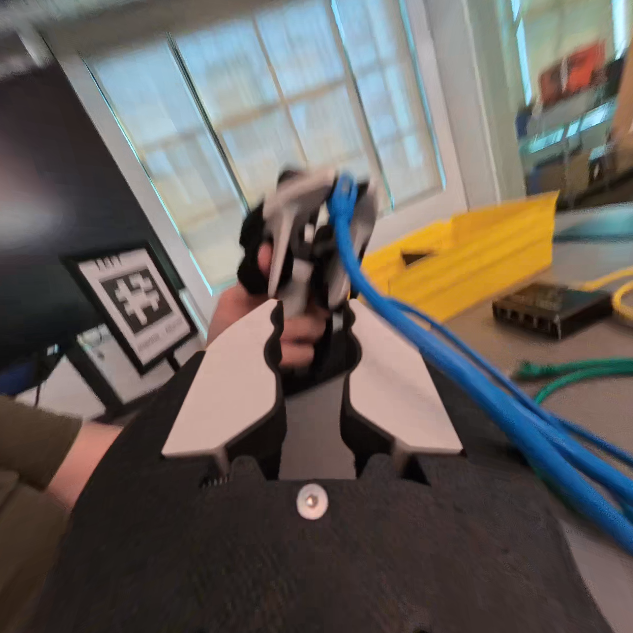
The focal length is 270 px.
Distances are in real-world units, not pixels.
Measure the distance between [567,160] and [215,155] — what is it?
3476 mm

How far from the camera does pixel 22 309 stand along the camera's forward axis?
1.139m

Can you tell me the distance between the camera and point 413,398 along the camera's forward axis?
2.98 inches

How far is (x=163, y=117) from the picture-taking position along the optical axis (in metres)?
2.416

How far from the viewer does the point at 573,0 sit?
10.274 ft

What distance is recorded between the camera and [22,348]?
1.167 meters

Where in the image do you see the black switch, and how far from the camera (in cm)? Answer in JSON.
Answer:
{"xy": [548, 311], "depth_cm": 27.6}

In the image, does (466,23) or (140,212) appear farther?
(466,23)

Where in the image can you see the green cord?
[575, 373]

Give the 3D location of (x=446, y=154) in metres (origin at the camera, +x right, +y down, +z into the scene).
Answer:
(1.508, -1.870, 3.071)

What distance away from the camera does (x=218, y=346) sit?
0.096 metres

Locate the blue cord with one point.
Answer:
[445,359]

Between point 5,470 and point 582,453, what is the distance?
1.305ft

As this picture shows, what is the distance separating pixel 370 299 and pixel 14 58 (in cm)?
330.8

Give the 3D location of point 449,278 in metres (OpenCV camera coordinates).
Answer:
(0.186, -0.054, 0.372)

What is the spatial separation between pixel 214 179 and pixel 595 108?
12.899 ft

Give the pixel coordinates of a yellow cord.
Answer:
(616, 294)

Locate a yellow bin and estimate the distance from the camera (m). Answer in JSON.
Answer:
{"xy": [479, 253], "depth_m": 0.372}

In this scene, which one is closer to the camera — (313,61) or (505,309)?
(505,309)

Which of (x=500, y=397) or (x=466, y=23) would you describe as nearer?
(x=500, y=397)

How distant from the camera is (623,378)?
8.26 inches

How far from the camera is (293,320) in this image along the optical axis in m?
0.187
